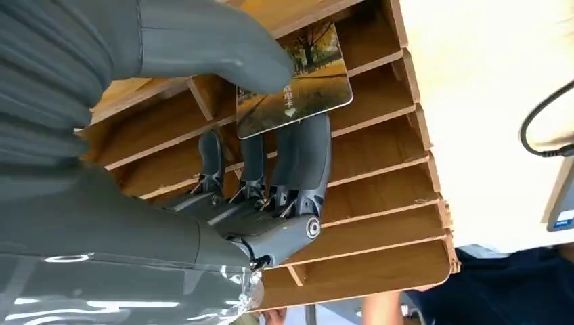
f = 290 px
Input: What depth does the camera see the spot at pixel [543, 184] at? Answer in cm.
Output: 39.5cm, roughly.
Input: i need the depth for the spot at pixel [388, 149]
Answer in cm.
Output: Its depth is about 18.4cm.
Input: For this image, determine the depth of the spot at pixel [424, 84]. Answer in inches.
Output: It's roughly 10.8in from the lens.
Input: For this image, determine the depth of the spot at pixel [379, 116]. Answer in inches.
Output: It's 6.5in away.
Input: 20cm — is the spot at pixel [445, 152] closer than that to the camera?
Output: nope
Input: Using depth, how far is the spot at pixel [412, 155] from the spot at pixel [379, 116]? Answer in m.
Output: About 0.033m, straight-line.
